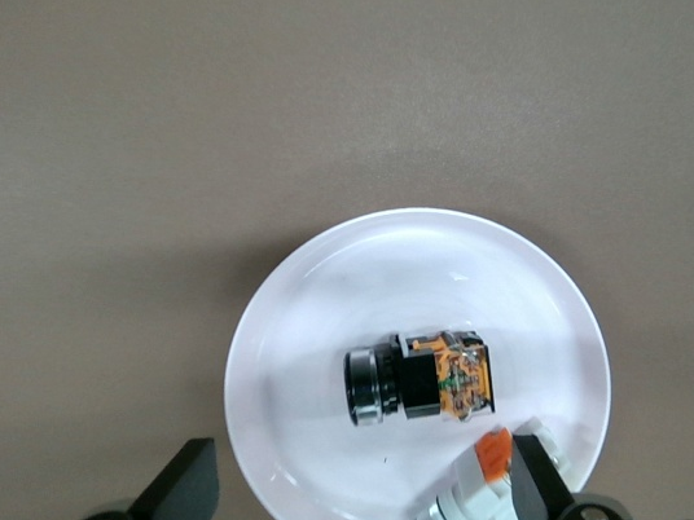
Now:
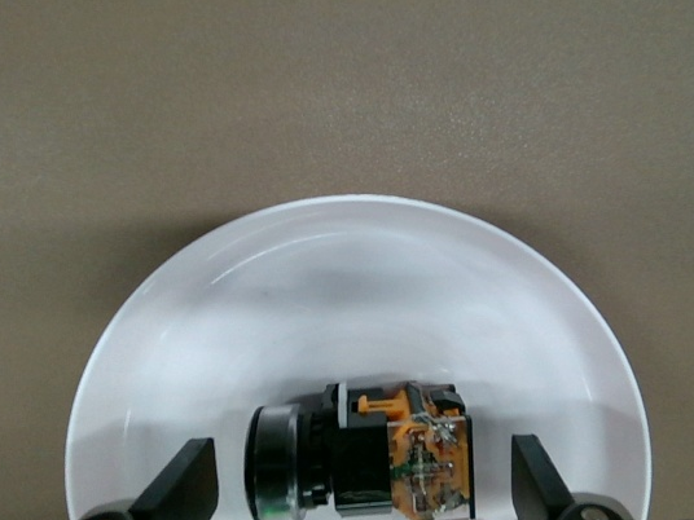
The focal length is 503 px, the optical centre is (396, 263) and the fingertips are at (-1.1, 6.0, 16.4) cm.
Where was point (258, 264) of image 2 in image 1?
[337, 259]
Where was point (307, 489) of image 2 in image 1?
[386, 400]
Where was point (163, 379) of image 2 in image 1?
[278, 342]
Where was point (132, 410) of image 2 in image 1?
[260, 364]
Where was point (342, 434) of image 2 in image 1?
[406, 362]
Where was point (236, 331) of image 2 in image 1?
[325, 305]
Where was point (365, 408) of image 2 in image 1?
[418, 347]
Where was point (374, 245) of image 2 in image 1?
[414, 240]
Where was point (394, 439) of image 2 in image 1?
[439, 362]
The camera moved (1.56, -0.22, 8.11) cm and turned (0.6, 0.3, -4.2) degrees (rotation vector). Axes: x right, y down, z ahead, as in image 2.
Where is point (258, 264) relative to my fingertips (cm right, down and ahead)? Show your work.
In image 1: (337, 259)
Lens distortion: small
Corrected for the turn = (337, 259) rotated by (-0.6, -0.3, 4.2) degrees = (335, 260)
Parallax in x = 335 - 258 = 77 px
Pixels from centre = 335 - 396 = -61 px
Depth = (focal length * move right - pixels from centre * move ahead) / parallax = (503 * 1.56 - (-61) * 8.11) / 77 = (784.68 - (-494.71)) / 77 = 1279.39 / 77 = 16.6 cm
Right of the camera = (x - centre x) * depth / focal length = (258 - 396) * 16.6 / 503 = -4.6 cm
Down from the camera = (y - centre y) * depth / focal length = (264 - 263) * 16.6 / 503 = 0.0 cm
From the fingertips = (right, down, depth) - fingertips = (-4.6, 0.0, 16.6) - (-1.1, 6.0, 16.4) = (-3.5, -6.0, 0.2) cm
Would closing now pinch that exact spot? no
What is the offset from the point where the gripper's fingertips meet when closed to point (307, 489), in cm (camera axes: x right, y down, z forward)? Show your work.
In image 1: (386, 400)
Lens distortion: small
Corrected for the turn = (386, 400) rotated by (-0.6, -0.3, 4.2) degrees = (373, 404)
Parallax in y = 404 - 489 = -85 px
Pixels from centre = 404 - 263 = 141 px
Depth = (focal length * move down - pixels from centre * move ahead) / parallax = (503 * (-0.22) - 141 * 8.11) / (-85) = (-110.66 - 1143.51) / (-85) = -1254.17 / (-85) = 14.8 cm
Right of the camera = (x - centre x) * depth / focal length = (307 - 396) * 14.8 / 503 = -2.6 cm
Down from the camera = (y - centre y) * depth / focal length = (489 - 263) * 14.8 / 503 = 6.6 cm
From the fingertips = (right, down, depth) - fingertips = (-2.6, 6.6, 14.8) - (-1.1, 6.0, 16.4) = (-1.5, 0.6, -1.6) cm
Would closing now pinch that exact spot? yes
